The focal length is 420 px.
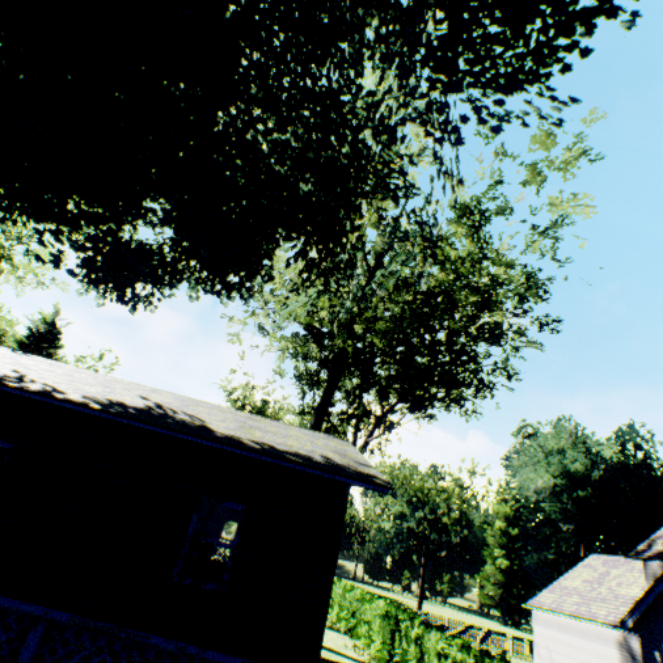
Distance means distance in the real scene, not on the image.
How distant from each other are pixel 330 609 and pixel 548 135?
30009mm

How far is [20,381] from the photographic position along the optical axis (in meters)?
8.40

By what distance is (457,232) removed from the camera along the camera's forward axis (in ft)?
76.8

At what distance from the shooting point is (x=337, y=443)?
13.2 m

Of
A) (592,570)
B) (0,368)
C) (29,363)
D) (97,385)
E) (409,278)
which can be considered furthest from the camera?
(592,570)

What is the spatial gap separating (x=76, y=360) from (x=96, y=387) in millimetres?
51914

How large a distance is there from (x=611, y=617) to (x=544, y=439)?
5888cm

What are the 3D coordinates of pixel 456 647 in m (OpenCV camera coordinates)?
(3.49, 8.85, 12.10)

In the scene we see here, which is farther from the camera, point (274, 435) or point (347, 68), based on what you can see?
point (347, 68)

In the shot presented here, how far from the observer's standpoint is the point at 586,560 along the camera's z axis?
33.1 meters

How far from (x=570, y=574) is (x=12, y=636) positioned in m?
35.6

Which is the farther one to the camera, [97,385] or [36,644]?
[97,385]

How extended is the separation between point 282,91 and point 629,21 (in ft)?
26.6

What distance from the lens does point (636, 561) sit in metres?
29.2

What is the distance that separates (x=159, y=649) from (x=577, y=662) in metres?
28.9

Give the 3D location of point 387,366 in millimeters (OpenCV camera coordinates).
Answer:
(3925, 2417, 30170)

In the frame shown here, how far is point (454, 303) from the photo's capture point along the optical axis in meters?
25.1

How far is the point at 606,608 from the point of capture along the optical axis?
2568cm

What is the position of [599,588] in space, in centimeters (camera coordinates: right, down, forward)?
(1726, 1658, 2815)

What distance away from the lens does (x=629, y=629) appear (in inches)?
677

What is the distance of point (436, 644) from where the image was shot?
12.9 metres

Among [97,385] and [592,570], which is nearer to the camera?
[97,385]

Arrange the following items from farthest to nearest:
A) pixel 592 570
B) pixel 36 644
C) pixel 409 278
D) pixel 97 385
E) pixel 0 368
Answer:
pixel 592 570, pixel 409 278, pixel 97 385, pixel 0 368, pixel 36 644
